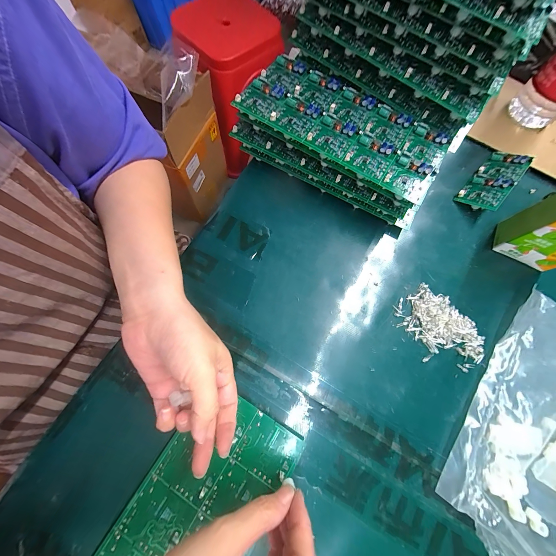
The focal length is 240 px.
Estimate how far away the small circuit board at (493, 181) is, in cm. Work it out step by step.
Endpoints: (454, 200), (532, 157)
Physical span ≈ 11.5 cm
Span in pixels = √((532 − 454)² + (200 − 157)²) = 89 px
Distance from the camera = focal length × physical span / span in pixels = 240 × 11.5 / 89 = 31.0 cm
